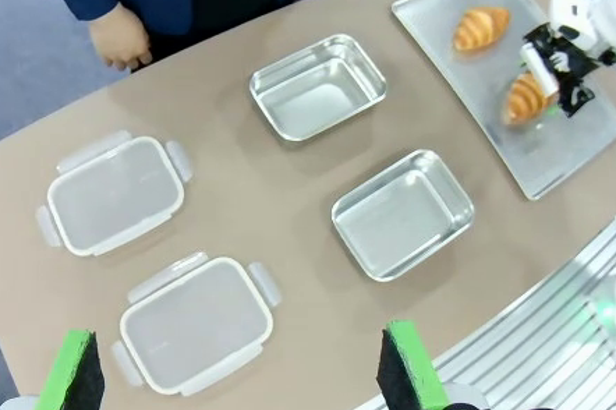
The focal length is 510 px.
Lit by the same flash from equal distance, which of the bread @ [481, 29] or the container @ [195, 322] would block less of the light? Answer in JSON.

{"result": "the bread"}

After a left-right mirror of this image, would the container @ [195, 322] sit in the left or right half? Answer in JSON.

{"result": "right"}

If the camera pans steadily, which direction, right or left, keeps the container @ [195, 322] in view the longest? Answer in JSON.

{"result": "left"}

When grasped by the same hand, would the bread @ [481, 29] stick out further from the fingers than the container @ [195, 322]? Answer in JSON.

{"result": "no"}

